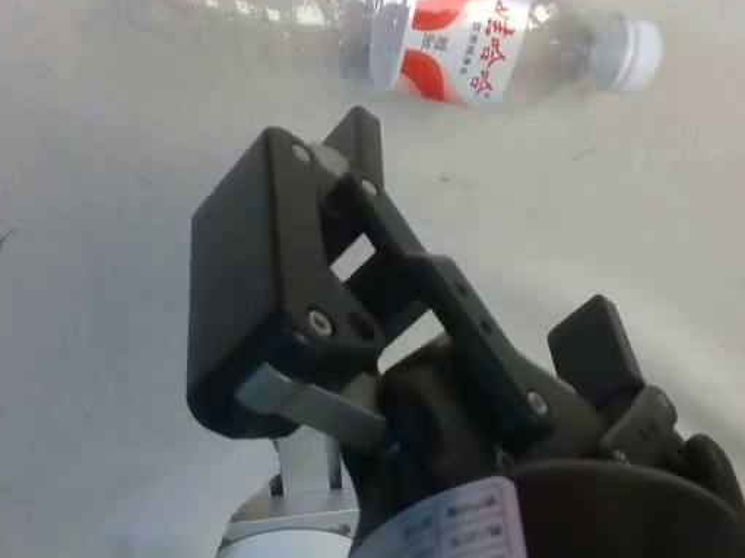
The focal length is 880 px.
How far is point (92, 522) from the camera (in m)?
0.59
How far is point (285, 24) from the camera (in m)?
0.40
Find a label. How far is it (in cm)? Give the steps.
Pixel: (465, 32)
Opposite edges: (406, 24), (517, 51)
Size in the image = sqrt((517 - 406)^2 + (51 - 24)^2) = 114 px
Real size: about 4.7 cm
Distance = focal length * real size / size in the image = 880 * 4.7 / 114 = 36.3 cm
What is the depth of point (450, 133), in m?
0.45
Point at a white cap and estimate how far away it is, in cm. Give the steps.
Pixel: (643, 44)
Opposite edges: (624, 54), (660, 64)
Size in the image = sqrt((660 - 624)^2 + (64 - 54)^2) = 37 px
Real size: about 1.7 cm
Distance = focal length * real size / size in the image = 880 * 1.7 / 37 = 40.4 cm
